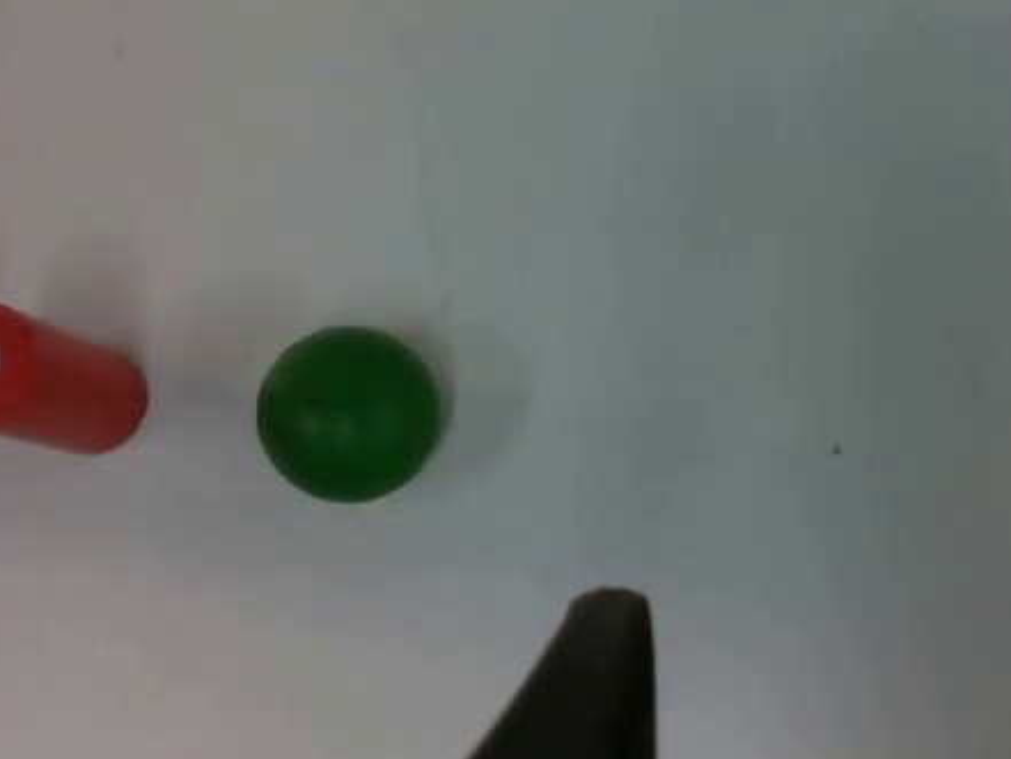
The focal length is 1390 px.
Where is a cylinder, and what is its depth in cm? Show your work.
Location: (60, 390)
Opposite edges: (42, 443), (70, 334)
Size in the image = √((70 - 42)² + (443 - 334)²) = 113 px
Real size ≈ 2.7 cm
Distance from the camera = focal length × real size / size in the image = 1390 × 2.7 / 113 = 33.2 cm
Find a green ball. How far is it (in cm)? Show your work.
Location: (351, 397)
Opposite edges: (257, 415), (441, 415)
Size in the image = 441 - 257 = 184 px
Real size ≈ 4.3 cm
Distance from the camera = focal length × real size / size in the image = 1390 × 4.3 / 184 = 32.5 cm
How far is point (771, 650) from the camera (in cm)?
35.2
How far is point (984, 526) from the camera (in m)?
0.356
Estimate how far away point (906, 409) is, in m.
0.364
